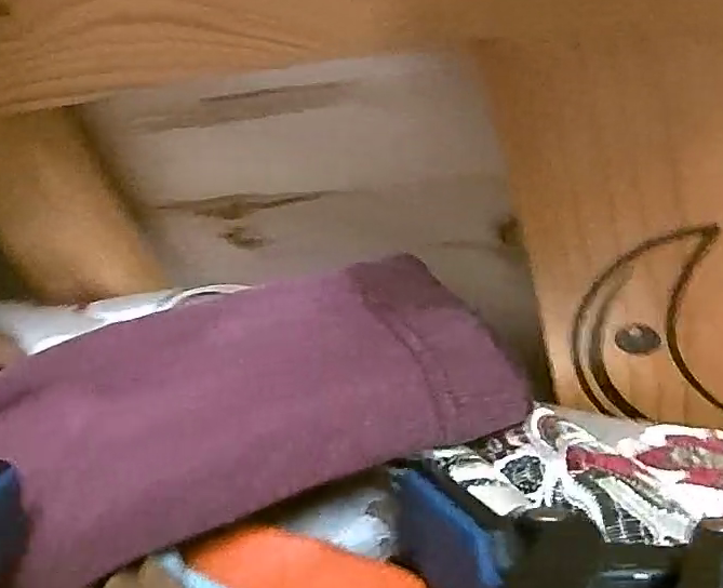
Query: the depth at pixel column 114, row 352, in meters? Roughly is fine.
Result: Close to 0.18 metres.
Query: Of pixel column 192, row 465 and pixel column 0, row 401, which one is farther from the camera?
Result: Pixel column 0, row 401 is the farther one.
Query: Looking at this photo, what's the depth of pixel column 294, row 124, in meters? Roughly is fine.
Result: Looks like 0.23 metres.
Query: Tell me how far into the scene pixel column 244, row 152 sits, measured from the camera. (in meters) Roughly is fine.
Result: Depth: 0.24 metres.
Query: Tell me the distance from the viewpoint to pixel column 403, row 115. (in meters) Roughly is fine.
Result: That's 0.21 metres.
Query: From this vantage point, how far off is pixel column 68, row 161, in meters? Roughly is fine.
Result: The camera is 0.25 metres from pixel column 68, row 161.
